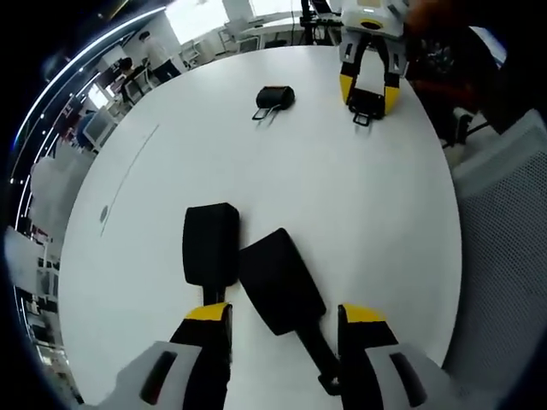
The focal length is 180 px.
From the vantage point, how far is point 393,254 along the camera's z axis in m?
0.140

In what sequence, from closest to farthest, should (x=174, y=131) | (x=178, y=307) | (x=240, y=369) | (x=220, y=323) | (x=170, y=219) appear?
(x=220, y=323) < (x=240, y=369) < (x=178, y=307) < (x=170, y=219) < (x=174, y=131)

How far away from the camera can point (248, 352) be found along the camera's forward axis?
0.130 meters

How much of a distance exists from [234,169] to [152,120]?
1.300 feet

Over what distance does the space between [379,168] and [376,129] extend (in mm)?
69

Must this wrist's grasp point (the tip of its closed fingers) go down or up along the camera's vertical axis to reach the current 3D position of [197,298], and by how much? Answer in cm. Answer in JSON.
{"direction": "down", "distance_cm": 2.3}

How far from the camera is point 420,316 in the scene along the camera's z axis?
11.2cm

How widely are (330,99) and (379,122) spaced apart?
8.6 centimetres

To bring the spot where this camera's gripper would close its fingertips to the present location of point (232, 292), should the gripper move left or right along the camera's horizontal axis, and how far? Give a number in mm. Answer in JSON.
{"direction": "left", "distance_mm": 50}

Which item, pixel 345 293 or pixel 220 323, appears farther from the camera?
pixel 345 293

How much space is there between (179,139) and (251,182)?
19.1 cm

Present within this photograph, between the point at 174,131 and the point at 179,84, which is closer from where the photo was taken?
the point at 174,131

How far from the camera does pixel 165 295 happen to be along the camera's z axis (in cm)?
16.3

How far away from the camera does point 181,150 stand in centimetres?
24.8

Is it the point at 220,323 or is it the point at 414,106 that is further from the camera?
the point at 414,106

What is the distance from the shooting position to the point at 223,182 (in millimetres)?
202

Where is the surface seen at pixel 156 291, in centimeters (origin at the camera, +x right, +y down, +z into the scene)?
(-15.0, 8.8, 16.6)

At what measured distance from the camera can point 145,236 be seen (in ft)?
0.652

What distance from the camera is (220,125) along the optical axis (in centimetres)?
25.1

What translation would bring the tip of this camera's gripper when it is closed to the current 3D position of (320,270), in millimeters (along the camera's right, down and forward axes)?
(30, -14, 33)

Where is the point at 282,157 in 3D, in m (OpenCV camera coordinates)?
(0.001, -0.070, 0.200)

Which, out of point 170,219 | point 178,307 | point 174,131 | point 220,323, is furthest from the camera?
point 174,131

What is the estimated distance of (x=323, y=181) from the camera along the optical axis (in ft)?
0.588

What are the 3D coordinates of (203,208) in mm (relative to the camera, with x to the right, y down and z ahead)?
(-71, -9, 154)

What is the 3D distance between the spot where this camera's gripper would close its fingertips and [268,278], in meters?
0.025

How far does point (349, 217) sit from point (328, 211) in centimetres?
2.1

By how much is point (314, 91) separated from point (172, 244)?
1.029 feet
